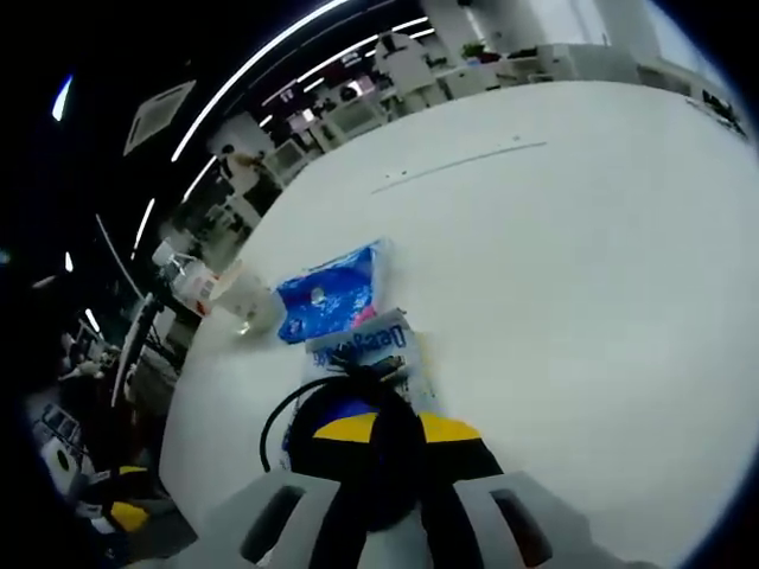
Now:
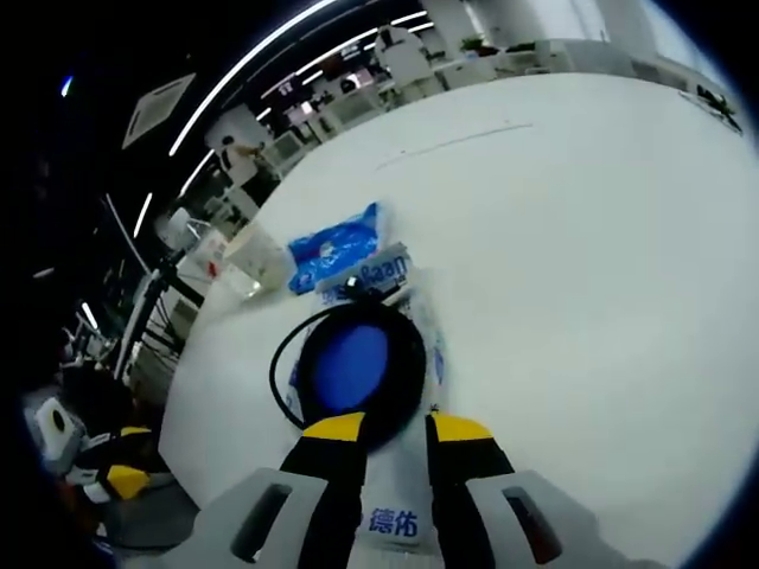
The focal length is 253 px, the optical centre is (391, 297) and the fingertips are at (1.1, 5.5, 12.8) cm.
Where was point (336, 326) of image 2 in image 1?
[327, 400]
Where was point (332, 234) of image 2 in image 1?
[324, 277]
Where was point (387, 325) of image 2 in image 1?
[384, 405]
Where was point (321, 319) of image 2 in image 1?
[312, 391]
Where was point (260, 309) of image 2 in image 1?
[252, 352]
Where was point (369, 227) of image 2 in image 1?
[364, 273]
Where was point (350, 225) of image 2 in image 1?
[343, 270]
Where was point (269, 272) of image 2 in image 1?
[259, 314]
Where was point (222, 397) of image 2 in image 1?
[217, 443]
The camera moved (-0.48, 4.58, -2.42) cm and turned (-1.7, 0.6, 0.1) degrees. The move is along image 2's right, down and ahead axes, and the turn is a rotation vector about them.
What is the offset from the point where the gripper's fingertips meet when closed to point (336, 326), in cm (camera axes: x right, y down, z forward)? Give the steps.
Same point in image 1: (327, 400)
Lens distortion: too large to triangulate
Depth by eye ≈ 19.3 cm
Right of the camera = (x − centre x) × depth ÷ focal length = (336 − 391) × 19.3 ÷ 253 = -4.2 cm
Down from the camera = (y − centre y) × depth ÷ focal length = (326 − 297) × 19.3 ÷ 253 = 2.2 cm
From the fingertips = (right, down, depth) − fingertips = (-4.2, 2.2, 19.3) − (1.1, 5.5, 12.8) = (-5.3, -3.3, 6.5) cm
If I closed now, would that point be between the fingertips? no
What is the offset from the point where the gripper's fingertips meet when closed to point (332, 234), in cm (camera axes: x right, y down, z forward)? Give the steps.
Same point in image 1: (324, 277)
Lens distortion: too large to triangulate
Depth by eye ≈ 28.5 cm
Right of the camera ≈ -6.9 cm
Down from the camera ≈ -7.5 cm
From the fingertips = (right, down, depth) − fingertips = (-6.9, -7.5, 28.5) − (1.1, 5.5, 12.8) = (-8.0, -13.0, 15.7) cm
If I closed now, would that point be between the fingertips? no
